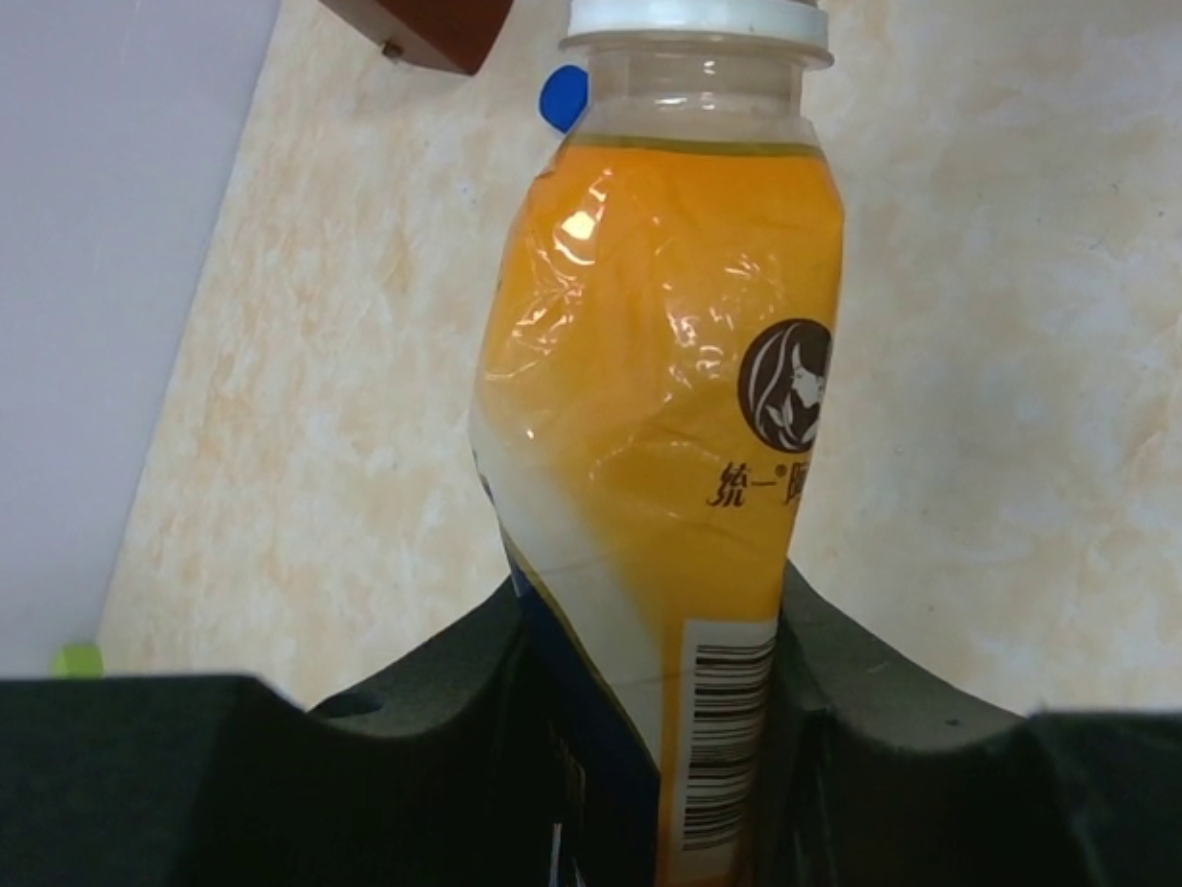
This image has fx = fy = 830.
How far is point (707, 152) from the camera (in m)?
0.084
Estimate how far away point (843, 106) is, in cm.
31.5
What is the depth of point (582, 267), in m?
0.083
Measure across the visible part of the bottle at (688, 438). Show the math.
Physical size ≈ 3.6 cm
Edge pixels: (475, 403), (808, 458)
Apparent size = √((808 - 475)² + (458 - 403)²) = 338 px
